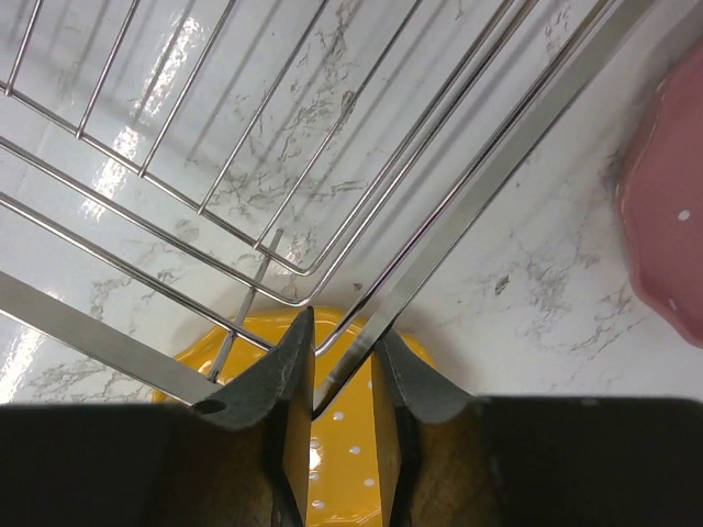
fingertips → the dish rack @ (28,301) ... 3.7 in
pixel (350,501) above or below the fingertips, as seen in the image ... below
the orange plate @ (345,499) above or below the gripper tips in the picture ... below
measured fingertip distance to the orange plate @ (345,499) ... 7.9 in
